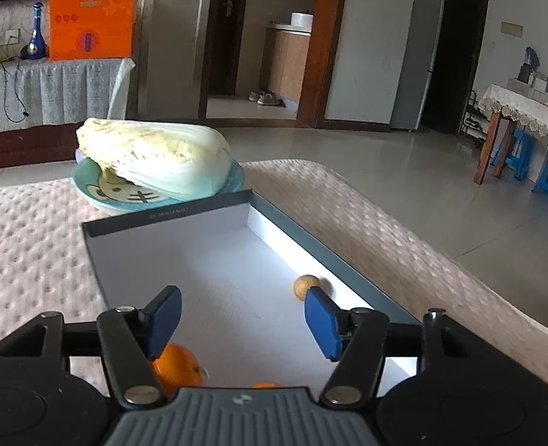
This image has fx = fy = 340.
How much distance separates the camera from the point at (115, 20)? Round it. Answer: 1.21 meters
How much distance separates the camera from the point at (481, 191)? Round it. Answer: 2.19 meters
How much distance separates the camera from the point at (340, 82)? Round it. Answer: 2.52 meters
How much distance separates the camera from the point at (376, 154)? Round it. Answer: 2.41 meters
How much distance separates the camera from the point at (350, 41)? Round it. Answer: 2.36 meters
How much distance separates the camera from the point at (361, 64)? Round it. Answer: 2.52 meters
